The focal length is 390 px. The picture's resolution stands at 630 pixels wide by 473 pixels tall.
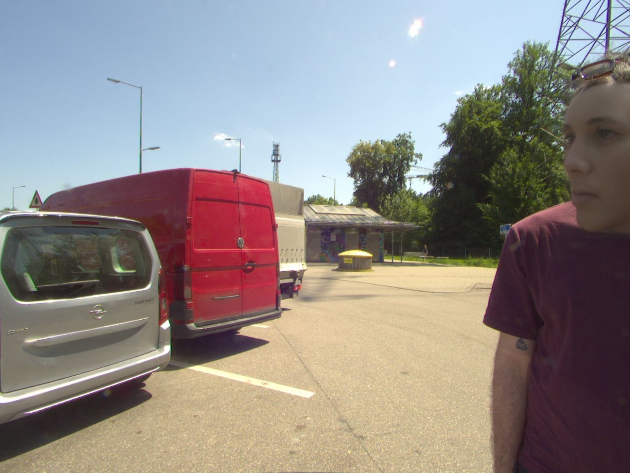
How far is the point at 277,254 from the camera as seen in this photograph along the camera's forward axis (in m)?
6.19

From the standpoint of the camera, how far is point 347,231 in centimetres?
2990

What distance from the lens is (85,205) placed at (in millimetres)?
6431

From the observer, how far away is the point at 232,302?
5273 mm

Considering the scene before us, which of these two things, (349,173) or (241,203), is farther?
(349,173)

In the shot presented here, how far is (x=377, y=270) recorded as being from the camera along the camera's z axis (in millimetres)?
21712

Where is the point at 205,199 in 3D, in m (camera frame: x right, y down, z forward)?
(-1.46, -0.47, 5.11)

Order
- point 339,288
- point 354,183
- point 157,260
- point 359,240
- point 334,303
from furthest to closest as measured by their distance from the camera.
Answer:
point 354,183 → point 359,240 → point 339,288 → point 334,303 → point 157,260

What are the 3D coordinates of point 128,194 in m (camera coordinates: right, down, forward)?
(-2.77, -0.59, 5.67)

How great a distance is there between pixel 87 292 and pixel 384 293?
1039 centimetres

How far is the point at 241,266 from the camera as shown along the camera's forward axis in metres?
5.47

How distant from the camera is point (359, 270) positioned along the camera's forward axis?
818 inches

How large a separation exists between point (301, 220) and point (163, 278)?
5.62 meters

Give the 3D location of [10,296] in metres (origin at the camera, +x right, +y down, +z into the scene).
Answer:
(-2.22, 0.42, 2.75)

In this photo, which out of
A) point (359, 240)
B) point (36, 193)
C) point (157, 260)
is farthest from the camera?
point (359, 240)

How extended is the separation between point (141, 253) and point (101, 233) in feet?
1.60

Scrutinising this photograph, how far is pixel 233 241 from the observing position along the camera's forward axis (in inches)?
212

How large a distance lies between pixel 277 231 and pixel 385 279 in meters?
11.8

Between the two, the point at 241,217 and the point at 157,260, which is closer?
the point at 157,260

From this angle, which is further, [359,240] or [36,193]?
[359,240]

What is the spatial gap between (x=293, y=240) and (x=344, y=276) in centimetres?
978

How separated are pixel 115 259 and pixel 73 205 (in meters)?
3.20

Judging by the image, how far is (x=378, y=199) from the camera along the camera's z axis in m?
68.8
